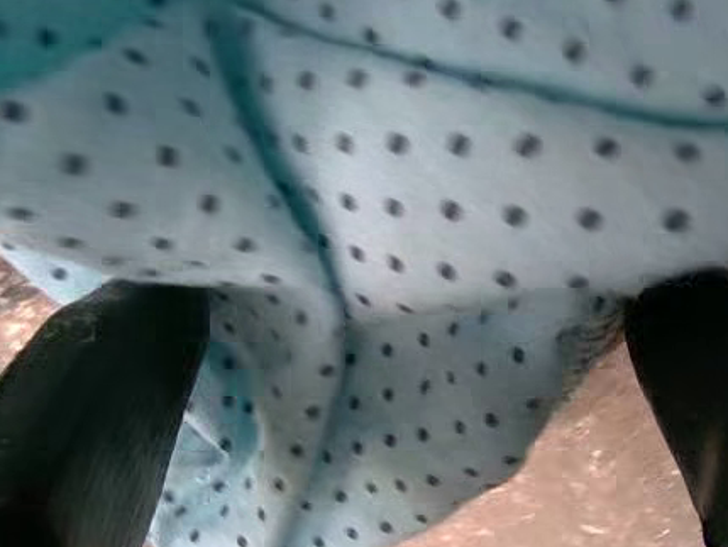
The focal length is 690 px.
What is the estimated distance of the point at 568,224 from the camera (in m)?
0.066

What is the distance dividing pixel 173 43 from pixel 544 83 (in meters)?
0.037

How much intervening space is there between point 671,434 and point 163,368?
60mm

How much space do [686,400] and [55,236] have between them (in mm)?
69

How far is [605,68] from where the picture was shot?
0.199 feet

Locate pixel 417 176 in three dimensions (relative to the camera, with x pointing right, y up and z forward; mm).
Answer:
(5, 10, 68)

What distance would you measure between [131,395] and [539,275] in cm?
4.4

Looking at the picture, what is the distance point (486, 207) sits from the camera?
67 millimetres

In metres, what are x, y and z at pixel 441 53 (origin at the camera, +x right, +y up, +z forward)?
(0.007, 0.021, 0.066)

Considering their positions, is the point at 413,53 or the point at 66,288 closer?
the point at 413,53

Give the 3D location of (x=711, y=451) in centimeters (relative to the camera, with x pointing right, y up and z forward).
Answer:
(3.8, -1.9, 7.4)

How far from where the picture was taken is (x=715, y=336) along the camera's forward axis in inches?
2.77

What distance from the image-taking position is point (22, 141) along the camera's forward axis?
61 mm

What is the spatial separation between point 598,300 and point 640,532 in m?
0.086

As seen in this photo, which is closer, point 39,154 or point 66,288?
point 39,154

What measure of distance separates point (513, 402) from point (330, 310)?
0.027m

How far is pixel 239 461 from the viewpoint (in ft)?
0.366

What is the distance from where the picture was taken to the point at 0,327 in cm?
19.6

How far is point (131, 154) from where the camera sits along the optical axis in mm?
66

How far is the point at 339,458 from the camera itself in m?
0.103
